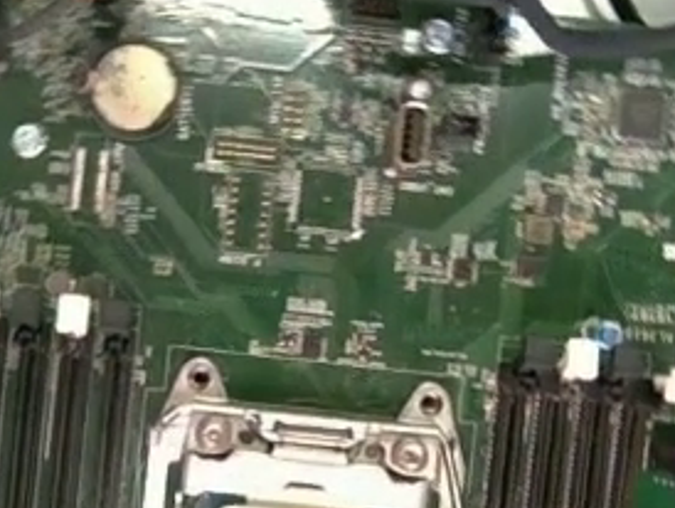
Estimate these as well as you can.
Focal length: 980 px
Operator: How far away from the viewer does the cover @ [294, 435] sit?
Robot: about 227 mm
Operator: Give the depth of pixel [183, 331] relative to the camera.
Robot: about 231 mm
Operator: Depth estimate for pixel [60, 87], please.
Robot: about 232 mm
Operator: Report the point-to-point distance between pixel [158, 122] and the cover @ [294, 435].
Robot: about 80 mm
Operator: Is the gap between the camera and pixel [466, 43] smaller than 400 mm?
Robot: yes
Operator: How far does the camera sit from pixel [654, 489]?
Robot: about 229 mm
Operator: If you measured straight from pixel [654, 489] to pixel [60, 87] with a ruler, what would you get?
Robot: about 167 mm
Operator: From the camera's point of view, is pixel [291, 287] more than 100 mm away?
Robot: yes
